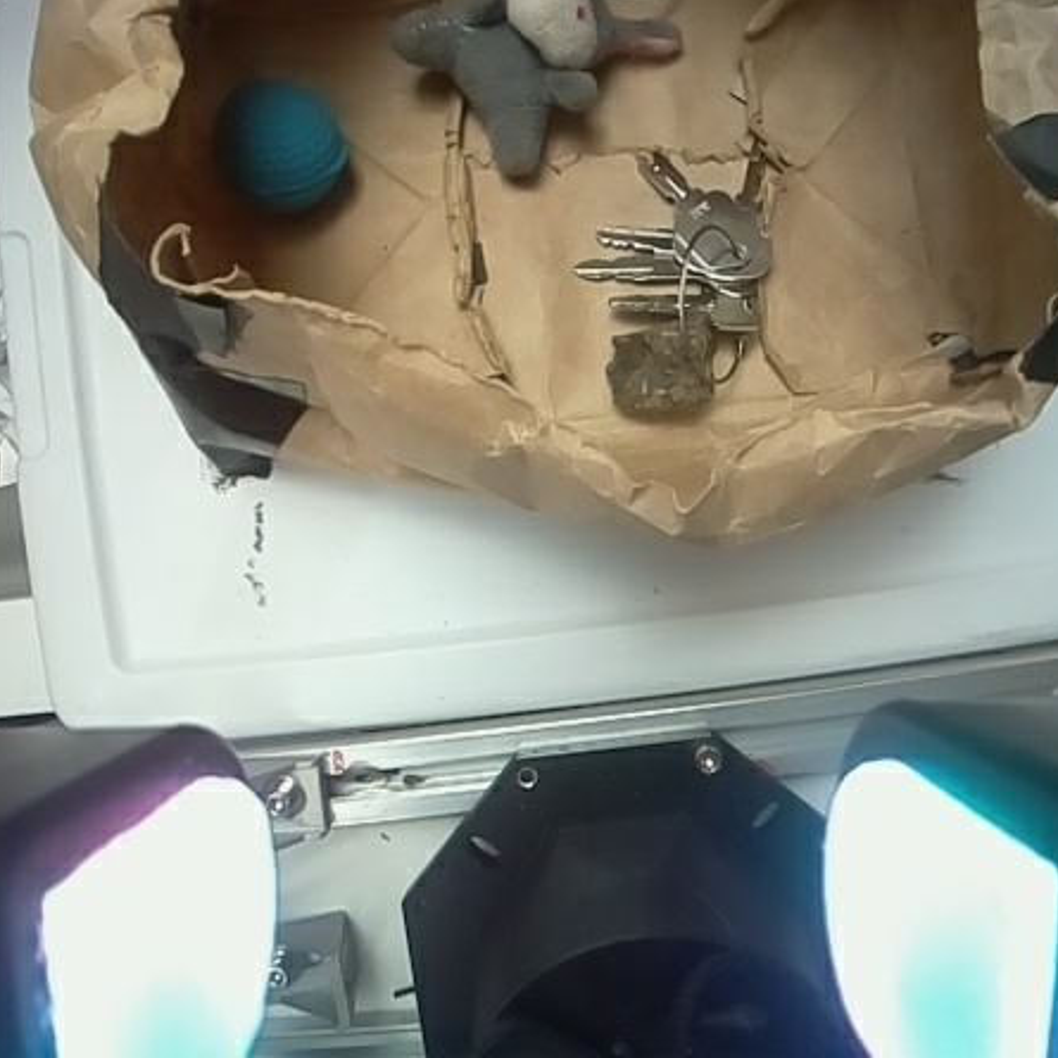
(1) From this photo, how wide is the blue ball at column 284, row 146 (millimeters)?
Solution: 40 mm
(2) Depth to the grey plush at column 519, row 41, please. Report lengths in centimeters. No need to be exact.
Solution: 24 cm
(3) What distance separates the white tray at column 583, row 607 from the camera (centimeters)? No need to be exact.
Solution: 27 cm
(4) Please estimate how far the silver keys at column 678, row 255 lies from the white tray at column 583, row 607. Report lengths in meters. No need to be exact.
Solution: 0.12 m
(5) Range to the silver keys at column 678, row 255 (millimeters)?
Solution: 265 mm
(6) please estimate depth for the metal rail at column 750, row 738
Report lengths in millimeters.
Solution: 267 mm
